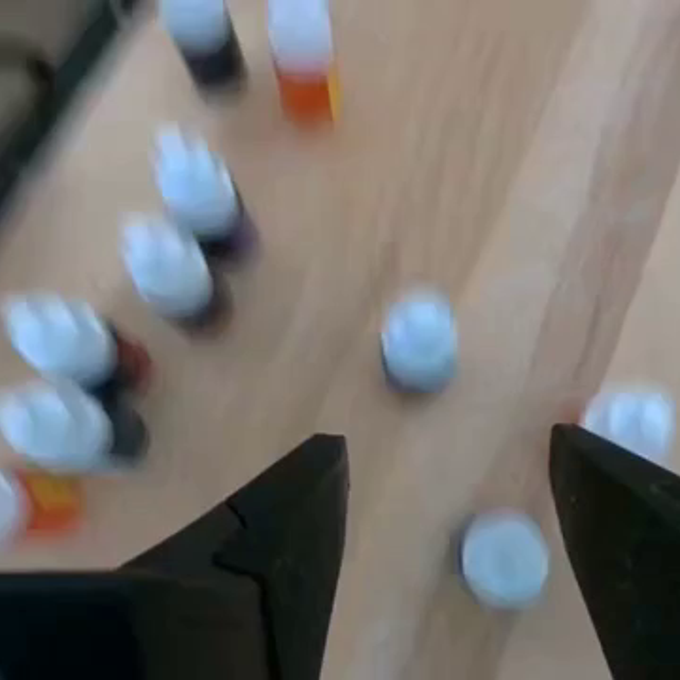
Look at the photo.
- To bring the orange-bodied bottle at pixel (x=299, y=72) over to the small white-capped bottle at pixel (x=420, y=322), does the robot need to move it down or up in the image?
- down
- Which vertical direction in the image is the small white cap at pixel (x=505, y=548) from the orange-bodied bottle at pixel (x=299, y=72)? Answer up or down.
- down
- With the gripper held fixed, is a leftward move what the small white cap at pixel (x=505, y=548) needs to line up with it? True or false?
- true
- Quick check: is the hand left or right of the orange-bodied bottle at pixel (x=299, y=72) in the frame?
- right
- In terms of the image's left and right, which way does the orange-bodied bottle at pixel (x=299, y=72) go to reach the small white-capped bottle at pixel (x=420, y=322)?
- right
